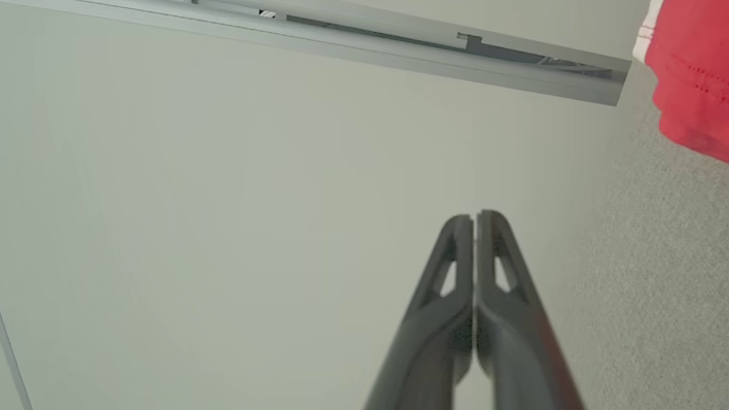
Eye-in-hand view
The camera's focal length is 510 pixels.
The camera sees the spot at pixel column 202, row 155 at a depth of 0.850 metres.
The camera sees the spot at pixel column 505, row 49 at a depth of 0.695 metres.
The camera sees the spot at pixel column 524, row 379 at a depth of 0.065 metres.
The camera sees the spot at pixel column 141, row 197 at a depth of 0.905 metres.
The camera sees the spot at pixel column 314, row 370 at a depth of 1.043 metres.
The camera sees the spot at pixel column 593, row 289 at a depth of 0.383 metres.
